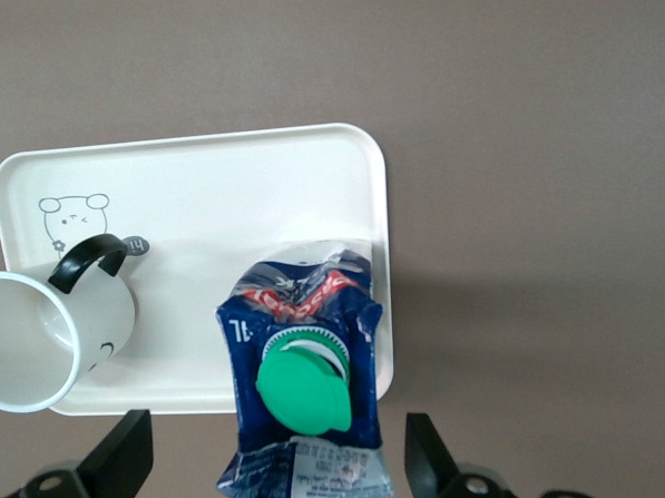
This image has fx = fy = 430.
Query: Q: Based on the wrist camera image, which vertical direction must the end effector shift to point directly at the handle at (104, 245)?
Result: up
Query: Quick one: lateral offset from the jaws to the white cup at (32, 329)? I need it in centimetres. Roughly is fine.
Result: 21 to the left
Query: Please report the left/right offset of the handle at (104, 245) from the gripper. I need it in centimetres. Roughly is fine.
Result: 13 to the left
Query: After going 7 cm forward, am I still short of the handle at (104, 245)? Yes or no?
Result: yes
